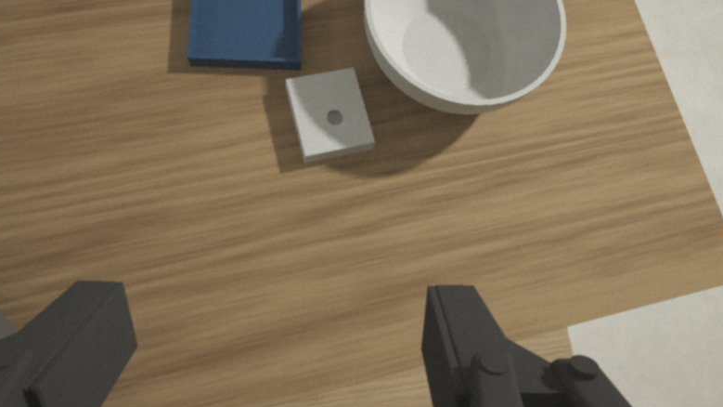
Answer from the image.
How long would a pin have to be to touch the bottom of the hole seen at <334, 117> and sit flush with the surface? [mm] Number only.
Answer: 7
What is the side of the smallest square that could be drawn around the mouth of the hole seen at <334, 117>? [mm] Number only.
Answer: 12
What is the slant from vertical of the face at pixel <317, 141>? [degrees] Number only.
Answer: 90
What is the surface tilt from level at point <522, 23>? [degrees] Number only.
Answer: 48
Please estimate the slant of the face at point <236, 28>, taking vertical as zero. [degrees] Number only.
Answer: 90
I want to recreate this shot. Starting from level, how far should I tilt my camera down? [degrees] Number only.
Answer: 73
